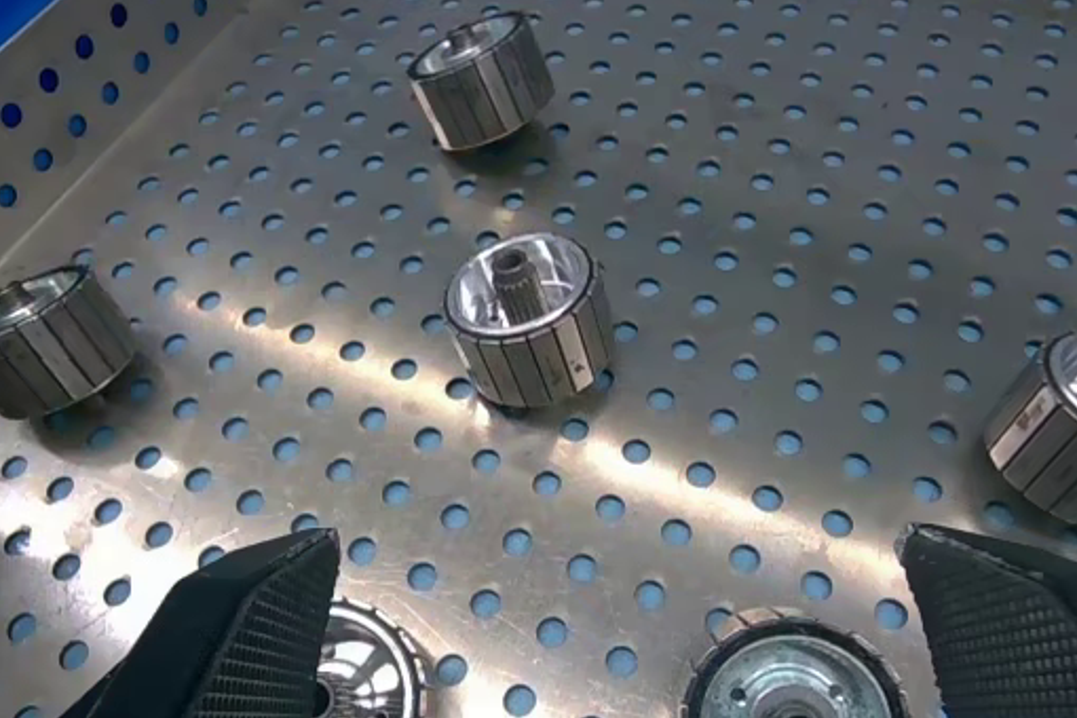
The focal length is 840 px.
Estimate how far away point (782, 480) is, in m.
0.197
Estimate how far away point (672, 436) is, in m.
0.205
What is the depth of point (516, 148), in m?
0.261
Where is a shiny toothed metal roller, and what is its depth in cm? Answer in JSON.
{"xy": [482, 81], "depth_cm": 23.4}
